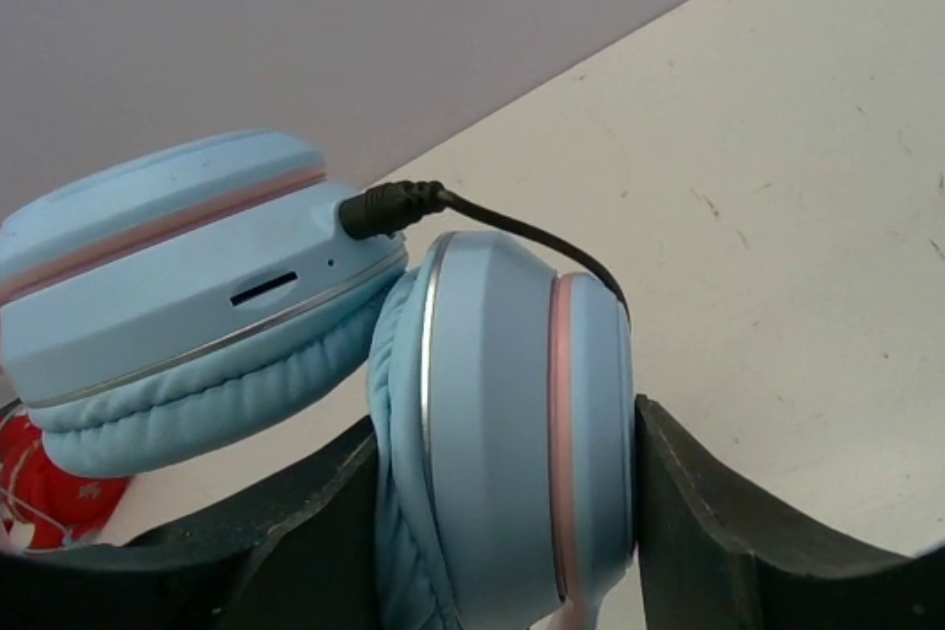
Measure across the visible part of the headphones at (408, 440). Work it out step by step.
Real size: about 12.9 cm
Endpoints: (119, 166), (596, 618)
Apparent size = sqrt((596 - 119)^2 + (618 - 166)^2) = 657 px
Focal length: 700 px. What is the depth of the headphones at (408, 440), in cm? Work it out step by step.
Depth = focal length * real size / apparent size = 700 * 12.9 / 657 = 13.7 cm
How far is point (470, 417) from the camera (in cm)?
11.4
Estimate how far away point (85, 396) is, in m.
0.129
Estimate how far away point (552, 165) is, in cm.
53.4
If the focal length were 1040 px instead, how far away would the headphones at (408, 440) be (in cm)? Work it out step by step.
Depth = focal length * real size / apparent size = 1040 * 12.9 / 657 = 20.4 cm
